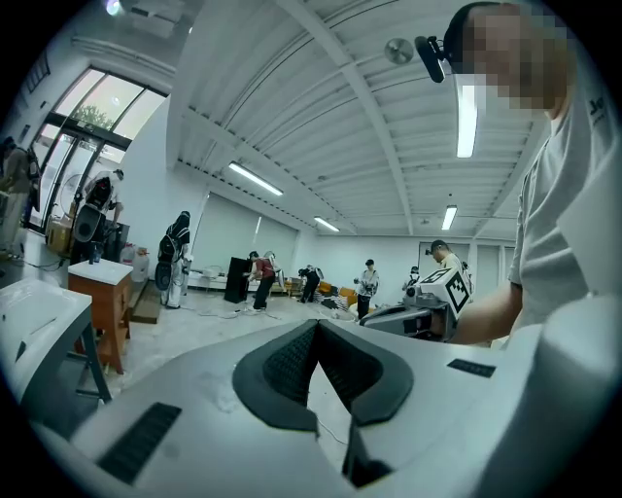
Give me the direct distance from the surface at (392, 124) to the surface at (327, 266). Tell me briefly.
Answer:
~15.4 feet
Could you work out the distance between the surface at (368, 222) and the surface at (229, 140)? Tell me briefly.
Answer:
Around 13.2 feet, point to point.
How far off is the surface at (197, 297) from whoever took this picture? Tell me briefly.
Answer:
Depth: 8.7 feet.
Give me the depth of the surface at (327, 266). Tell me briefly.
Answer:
Somewhere near 17.9 feet.
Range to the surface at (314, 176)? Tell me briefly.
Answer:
Estimated at 8.8 feet.
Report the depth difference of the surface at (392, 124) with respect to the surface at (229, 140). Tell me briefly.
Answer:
-1.7 feet.
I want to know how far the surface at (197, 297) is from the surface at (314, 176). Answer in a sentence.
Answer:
It comes to 11.6 feet.
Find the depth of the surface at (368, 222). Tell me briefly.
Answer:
14.2 feet.
